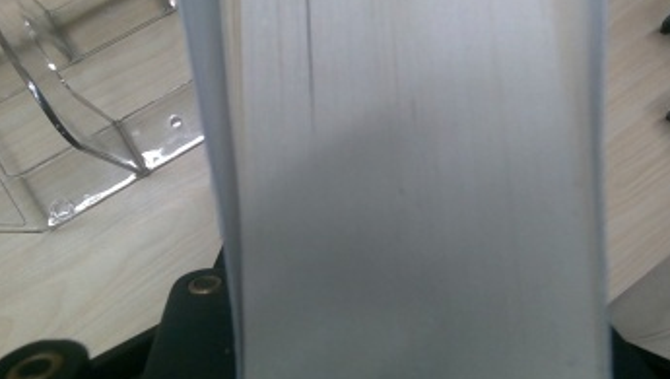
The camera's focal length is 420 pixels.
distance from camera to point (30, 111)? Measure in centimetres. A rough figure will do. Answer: roughly 29 cm
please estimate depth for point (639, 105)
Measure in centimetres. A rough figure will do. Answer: roughly 38 cm
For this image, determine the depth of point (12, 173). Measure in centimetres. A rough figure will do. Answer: roughly 29 cm
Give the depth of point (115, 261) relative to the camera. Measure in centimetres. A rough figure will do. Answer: roughly 30 cm
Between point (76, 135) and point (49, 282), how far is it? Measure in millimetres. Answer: roughly 147 mm
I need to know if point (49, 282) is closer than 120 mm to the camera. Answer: no
